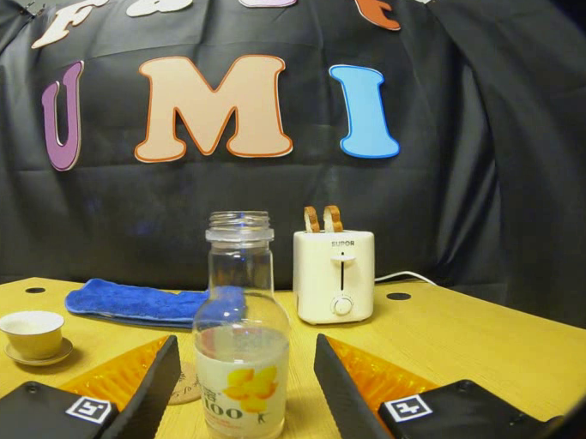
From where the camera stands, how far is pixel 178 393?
18.2 centimetres

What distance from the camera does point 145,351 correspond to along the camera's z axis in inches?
3.86

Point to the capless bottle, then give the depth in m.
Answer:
[241,352], 0.121 m

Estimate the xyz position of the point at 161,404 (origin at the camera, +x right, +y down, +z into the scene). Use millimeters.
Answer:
(-55, 95, 75)

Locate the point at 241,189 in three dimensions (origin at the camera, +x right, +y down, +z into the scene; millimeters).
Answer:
(-112, -77, 565)

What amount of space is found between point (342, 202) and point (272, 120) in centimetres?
27.2

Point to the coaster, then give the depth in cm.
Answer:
(184, 388), 19.5 cm

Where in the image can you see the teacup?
(31,333)

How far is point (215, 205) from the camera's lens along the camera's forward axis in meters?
0.559

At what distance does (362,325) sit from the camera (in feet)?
1.317

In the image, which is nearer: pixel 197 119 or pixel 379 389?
pixel 379 389

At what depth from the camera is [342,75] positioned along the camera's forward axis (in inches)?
22.32

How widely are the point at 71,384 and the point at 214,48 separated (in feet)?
2.415

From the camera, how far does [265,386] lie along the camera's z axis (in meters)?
0.122

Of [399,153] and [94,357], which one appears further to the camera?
[399,153]

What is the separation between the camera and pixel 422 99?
61.6 cm

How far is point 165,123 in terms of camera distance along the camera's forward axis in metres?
0.502

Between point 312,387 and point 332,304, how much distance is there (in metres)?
0.189

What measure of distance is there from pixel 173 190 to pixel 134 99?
11.54 inches

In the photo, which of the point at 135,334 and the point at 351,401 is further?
the point at 135,334
